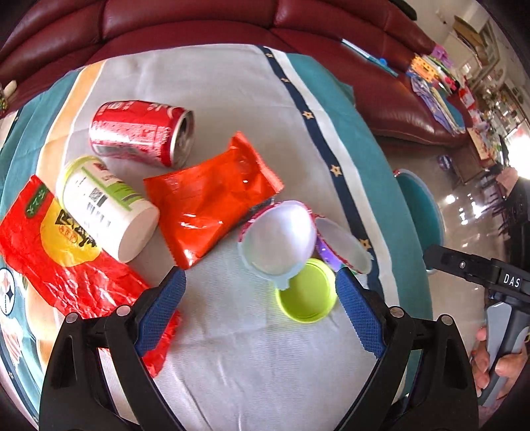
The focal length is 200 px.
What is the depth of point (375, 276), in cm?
18.9
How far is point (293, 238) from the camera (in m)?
0.161
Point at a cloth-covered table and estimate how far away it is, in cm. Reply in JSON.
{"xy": [231, 83], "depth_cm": 24.5}
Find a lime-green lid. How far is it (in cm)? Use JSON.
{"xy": [307, 294], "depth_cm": 16.5}
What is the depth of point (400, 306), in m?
0.185
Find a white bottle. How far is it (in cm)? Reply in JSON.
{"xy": [106, 208], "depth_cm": 10.6}
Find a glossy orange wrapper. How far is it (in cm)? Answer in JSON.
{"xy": [212, 206], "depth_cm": 15.8}
